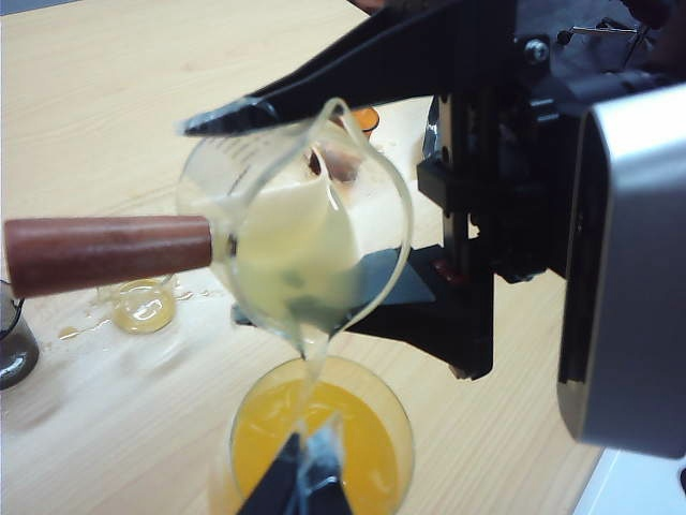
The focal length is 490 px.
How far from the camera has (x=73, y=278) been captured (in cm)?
11.5

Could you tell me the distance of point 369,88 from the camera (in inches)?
5.24

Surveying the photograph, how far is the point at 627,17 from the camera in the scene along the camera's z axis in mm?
2869

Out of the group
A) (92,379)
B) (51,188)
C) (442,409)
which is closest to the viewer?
(92,379)

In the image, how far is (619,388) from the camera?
93 mm

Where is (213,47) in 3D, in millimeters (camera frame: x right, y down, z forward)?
(-184, -280, 649)

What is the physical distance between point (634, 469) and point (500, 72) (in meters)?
0.40

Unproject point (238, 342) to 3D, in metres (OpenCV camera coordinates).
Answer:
(-0.093, 0.069, 0.399)

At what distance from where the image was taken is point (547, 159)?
0.14 meters

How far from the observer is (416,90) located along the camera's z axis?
0.13m

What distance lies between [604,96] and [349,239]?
0.09 meters

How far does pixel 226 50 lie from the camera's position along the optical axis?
65.2 centimetres

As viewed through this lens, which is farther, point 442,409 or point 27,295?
point 442,409

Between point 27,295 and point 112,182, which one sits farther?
point 112,182

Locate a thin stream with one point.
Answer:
(312,366)

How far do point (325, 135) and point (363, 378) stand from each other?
92 millimetres

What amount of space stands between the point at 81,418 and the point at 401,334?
278mm

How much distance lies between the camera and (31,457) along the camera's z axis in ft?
1.04
